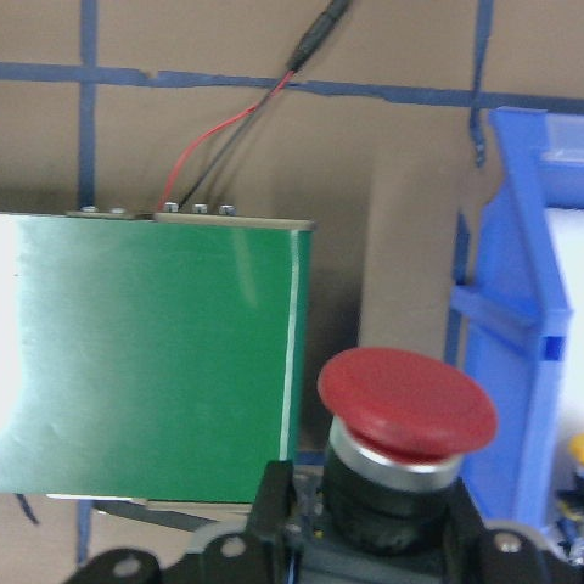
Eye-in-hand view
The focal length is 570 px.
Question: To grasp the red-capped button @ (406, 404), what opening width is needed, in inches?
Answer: Around 1.6 inches.

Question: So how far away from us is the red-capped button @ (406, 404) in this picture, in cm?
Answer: Around 12.5 centimeters.

